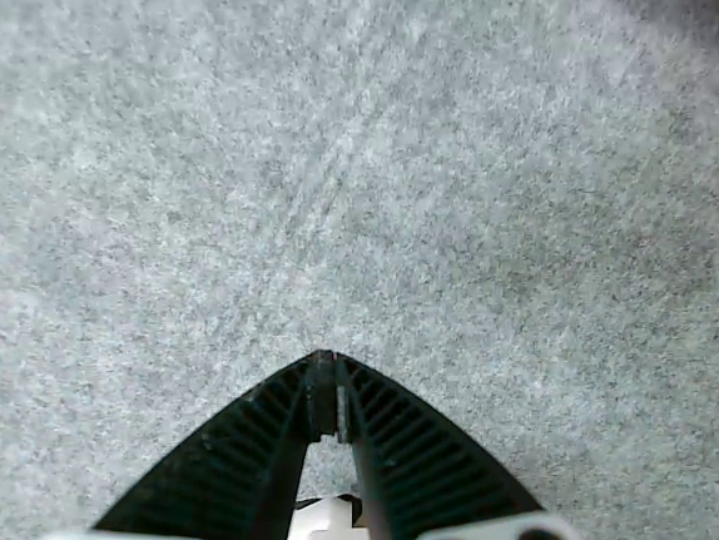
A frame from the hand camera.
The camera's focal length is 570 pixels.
Input: What's the distance from my viewpoint to the spot at [361, 39]?
Output: That's 168 millimetres.
Input: Need depth of the spot at [534, 110] from the camera.
Output: 173 millimetres.
Input: How far away does the spot at [35, 194] sit from the point where this was shot?
Output: Somewhere near 184 millimetres.
Input: Checking: how far is the spot at [118, 137] from my camera right now?
Output: I'd estimate 178 millimetres.
Input: So how far away from us is the spot at [196, 466] in this picture?
Output: Looks like 92 millimetres.
Input: Please tell me whether the spot at [157, 244] or the spot at [673, 525] is farther from the camera.
Output: Looks like the spot at [673, 525].
Input: What's the straight distance from the spot at [157, 244] over to the spot at [118, 137]?
Output: Straight line: 36 millimetres.
Input: Next, the distance between the spot at [196, 466] and the spot at [35, 194].
Output: Around 133 millimetres.
